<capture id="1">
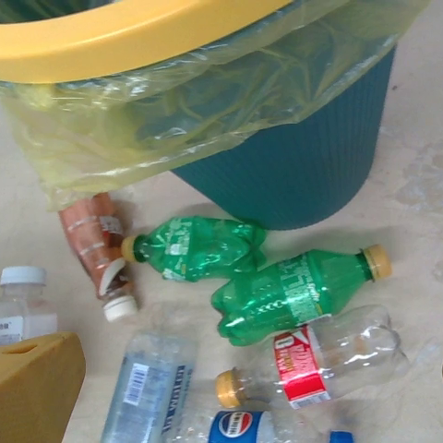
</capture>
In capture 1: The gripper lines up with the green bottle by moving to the right.
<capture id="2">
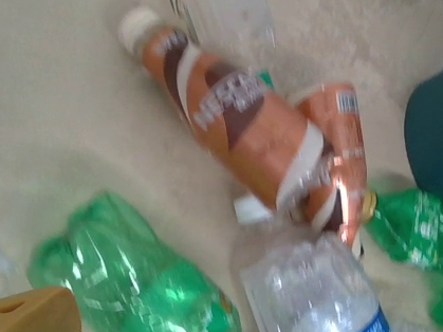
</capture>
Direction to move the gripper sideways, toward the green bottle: left.
